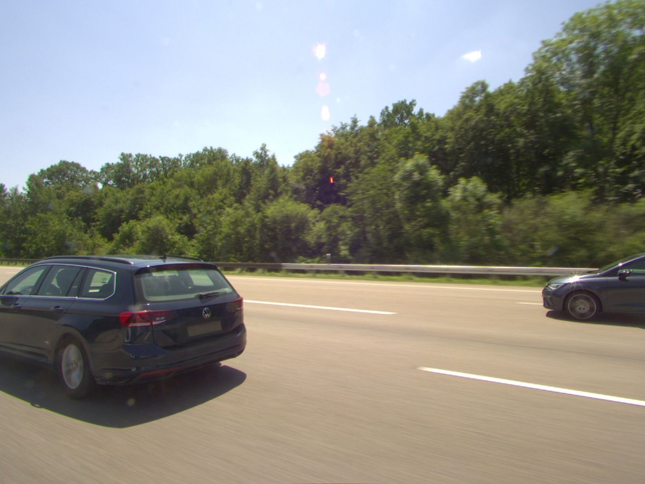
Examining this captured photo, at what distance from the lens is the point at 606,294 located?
8021 millimetres

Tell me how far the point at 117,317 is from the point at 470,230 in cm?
2371

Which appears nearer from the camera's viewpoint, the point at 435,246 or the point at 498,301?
the point at 498,301

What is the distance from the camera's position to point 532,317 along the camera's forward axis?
8855 millimetres

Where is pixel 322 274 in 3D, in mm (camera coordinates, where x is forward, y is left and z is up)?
(23548, 5, -1859)

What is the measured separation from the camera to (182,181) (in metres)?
67.2

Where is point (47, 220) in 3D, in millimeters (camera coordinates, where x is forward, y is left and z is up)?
(56048, 37891, 2877)

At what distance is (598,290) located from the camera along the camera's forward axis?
8.32 m

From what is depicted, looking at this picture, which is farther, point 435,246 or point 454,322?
point 435,246

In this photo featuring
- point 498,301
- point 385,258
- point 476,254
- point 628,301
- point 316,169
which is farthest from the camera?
point 316,169

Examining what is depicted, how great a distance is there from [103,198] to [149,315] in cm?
7927

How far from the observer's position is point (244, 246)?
32.5 meters

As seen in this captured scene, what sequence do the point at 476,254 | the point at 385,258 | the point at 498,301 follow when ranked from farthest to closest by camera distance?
the point at 385,258, the point at 476,254, the point at 498,301

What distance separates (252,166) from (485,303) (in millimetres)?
43388

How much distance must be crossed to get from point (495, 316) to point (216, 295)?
7641mm

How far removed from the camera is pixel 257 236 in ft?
108

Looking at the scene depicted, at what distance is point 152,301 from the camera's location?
3.60m

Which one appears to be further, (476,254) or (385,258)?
(385,258)

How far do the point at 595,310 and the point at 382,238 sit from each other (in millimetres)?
18044

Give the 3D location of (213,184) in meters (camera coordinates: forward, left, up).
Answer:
(61.91, 16.82, 8.48)

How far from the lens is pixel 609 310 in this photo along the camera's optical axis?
321 inches

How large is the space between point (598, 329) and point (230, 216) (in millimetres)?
31166

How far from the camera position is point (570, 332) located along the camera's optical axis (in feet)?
23.6
